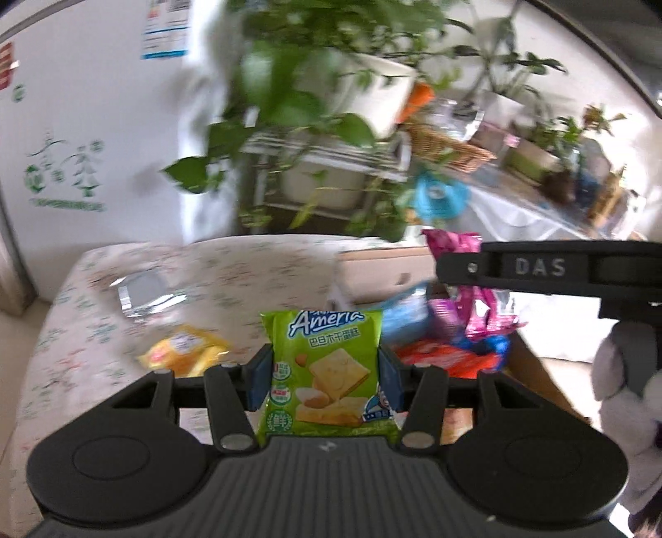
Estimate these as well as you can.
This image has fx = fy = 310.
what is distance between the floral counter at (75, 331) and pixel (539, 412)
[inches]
16 inches
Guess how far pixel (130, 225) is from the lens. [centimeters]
41 centimeters
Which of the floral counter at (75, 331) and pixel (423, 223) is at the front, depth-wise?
the floral counter at (75, 331)
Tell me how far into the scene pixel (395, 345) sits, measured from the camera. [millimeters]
307 millimeters
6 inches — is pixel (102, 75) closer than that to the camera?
no
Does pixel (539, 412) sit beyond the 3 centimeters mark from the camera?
yes
